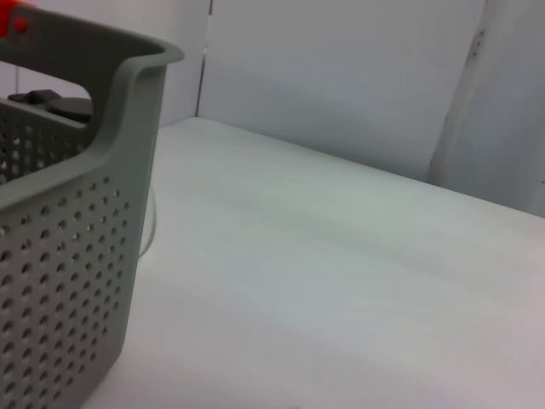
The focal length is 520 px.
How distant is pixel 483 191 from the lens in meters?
0.79

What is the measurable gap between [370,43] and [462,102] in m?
0.16

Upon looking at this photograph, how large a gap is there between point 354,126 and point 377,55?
10.8 centimetres

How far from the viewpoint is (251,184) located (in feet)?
2.07

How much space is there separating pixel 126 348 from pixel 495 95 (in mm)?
632

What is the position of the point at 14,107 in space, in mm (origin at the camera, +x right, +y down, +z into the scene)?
(-157, -63, 328)

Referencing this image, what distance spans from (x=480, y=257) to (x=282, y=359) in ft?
1.01

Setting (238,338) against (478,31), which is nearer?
(238,338)

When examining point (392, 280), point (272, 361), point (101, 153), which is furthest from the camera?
point (392, 280)

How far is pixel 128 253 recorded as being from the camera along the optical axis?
0.28 metres

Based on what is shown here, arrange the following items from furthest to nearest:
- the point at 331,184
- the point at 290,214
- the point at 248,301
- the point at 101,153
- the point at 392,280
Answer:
the point at 331,184 → the point at 290,214 → the point at 392,280 → the point at 248,301 → the point at 101,153

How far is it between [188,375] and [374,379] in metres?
0.13

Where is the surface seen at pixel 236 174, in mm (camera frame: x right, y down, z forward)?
(-38, -43, 653)

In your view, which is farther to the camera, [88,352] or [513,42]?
[513,42]

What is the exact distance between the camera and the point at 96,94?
0.30m

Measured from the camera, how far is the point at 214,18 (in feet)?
2.62

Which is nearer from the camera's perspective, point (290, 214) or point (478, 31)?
point (290, 214)

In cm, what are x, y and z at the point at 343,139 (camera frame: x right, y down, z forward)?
(12.1, -10.8, 81.4)

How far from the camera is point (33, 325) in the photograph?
0.686 ft

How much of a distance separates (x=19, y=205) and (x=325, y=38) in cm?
66.7

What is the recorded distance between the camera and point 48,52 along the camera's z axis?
308 millimetres

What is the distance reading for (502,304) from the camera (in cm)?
48.1

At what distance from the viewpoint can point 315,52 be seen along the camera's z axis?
780mm
